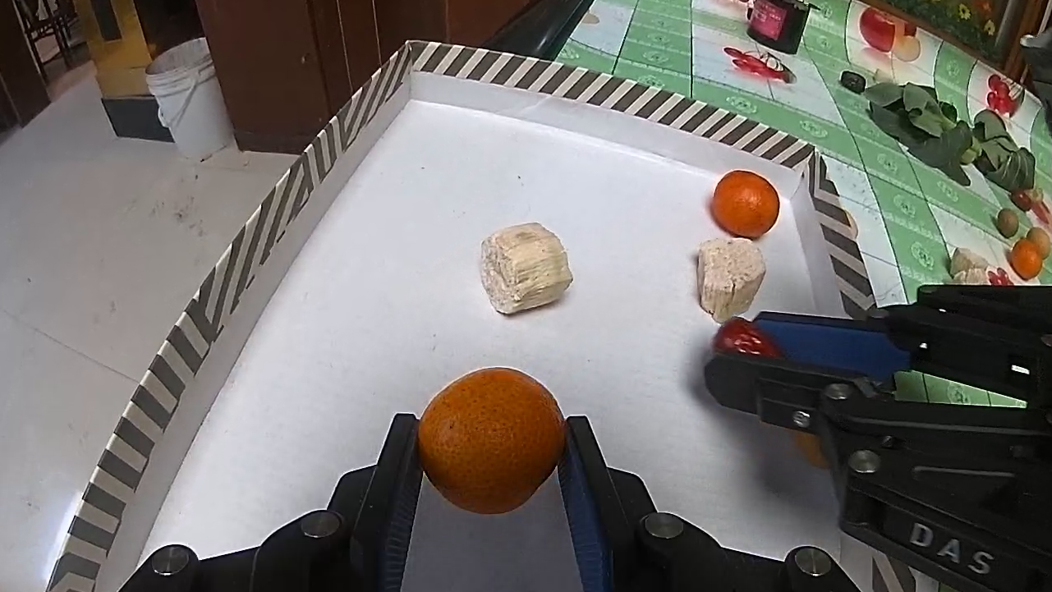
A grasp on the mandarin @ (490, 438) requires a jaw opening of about 3.3cm.
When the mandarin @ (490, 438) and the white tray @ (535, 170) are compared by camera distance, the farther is the white tray.
